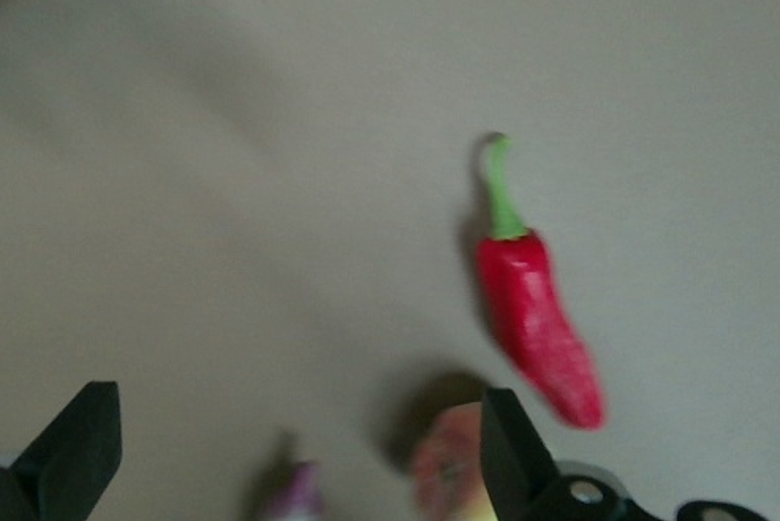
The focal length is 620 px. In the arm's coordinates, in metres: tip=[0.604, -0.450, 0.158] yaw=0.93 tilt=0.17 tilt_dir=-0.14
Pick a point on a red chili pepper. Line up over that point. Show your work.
Red chili pepper: at (533, 330)
Going straight down, the gripper lands at: (294, 239)
Gap right in the picture ≈ 0.122 m
Gap up in the picture ≈ -0.049 m
Picture right, in the arm's axes = (cos(yaw), sin(yaw)) = (cos(0.93), sin(0.93)) = (0.598, 0.802)
Picture up, in the arm's axes = (-sin(yaw), cos(yaw)) = (-0.802, 0.598)
Move = gap right × picture right + gap up × picture up = 0.122 × (0.598, 0.802) + (-0.049) × (-0.802, 0.598) = (0.112, 0.069) m
Goal = tip + move = (0.604, -0.450) + (0.112, 0.069) = (0.716, -0.381) m
Length of the move = √(0.112² + 0.069²) = 0.132 m
Lined up already (within 0.02 m)? 0.132 ≥ 0.02, so no
